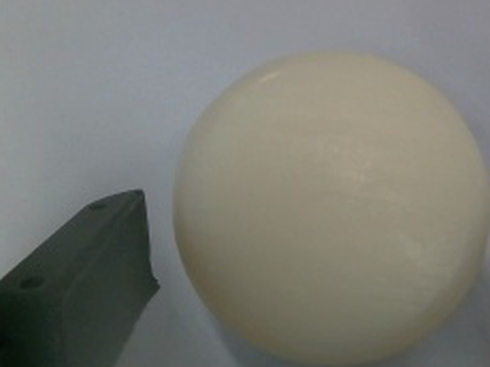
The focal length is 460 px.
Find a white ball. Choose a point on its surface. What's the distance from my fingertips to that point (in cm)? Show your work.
Where the fingertips would meet: at (327, 212), depth ≈ 11.2 cm
White ball: at (331, 208), depth ≈ 9.0 cm
Ahead = object depth − fingertip depth = 9.0 − 11.2 = -2.2 cm
Right of the fingertips ≈ -0.1 cm
Down from the fingertips ≈ -0.2 cm
Distance = √(ahead² + right² + down²) = √((-2.2)² + (-0.1)² + (-0.2)²) = 2.2 cm
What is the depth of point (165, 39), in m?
0.14
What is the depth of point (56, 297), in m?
0.06
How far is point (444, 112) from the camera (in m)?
0.10
